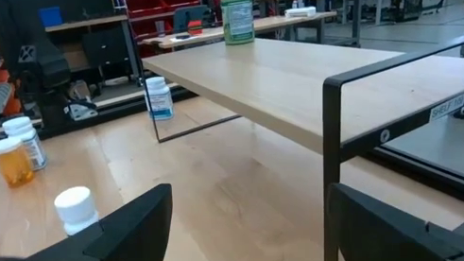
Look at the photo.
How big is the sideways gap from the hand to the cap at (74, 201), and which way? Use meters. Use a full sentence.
Lining my fingers up with the cap at (74, 201) takes a sideways move of 0.145 m left.

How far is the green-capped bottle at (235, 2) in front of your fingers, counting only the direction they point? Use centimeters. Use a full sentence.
Looking down the gripper's axis, the fingertips are behind the green-capped bottle at (235, 2) by 40.3 cm.

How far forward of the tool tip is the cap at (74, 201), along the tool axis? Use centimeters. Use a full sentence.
The approach depth from the fingertips to the cap at (74, 201) is about 14.8 cm.

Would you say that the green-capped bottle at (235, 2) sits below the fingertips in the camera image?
No.

